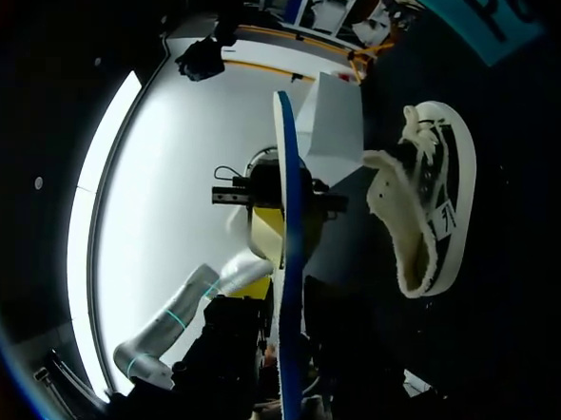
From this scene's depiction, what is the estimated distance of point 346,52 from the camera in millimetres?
1547

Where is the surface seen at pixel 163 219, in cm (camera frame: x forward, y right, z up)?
(151.5, -100.9, -8.9)

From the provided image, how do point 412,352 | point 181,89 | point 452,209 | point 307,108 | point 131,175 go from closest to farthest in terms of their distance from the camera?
point 452,209 → point 412,352 → point 307,108 → point 131,175 → point 181,89

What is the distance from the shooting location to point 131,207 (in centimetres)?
148.6

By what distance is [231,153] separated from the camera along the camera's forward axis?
163.8 centimetres

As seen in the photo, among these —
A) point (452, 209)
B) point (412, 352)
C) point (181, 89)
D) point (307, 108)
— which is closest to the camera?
point (452, 209)

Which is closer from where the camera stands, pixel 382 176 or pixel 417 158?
pixel 417 158

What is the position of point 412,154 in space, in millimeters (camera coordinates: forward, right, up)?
(168, 134, 57)

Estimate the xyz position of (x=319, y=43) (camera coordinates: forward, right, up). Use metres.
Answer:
(1.478, 0.365, 1.683)

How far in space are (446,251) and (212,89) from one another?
2170mm

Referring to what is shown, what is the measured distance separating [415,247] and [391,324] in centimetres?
13.6

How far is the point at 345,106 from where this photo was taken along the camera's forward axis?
48.0cm

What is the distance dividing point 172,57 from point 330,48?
1918mm

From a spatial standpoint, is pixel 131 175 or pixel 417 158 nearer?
pixel 417 158

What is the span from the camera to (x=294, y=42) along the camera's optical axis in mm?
1628

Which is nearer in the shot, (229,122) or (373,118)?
(373,118)

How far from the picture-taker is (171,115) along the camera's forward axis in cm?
162.5

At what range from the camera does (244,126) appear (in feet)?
5.515

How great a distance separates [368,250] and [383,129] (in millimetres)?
264

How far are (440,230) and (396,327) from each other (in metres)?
0.177

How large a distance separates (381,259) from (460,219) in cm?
18.7

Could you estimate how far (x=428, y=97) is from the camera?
23.2 cm

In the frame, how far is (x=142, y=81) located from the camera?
147.5 centimetres
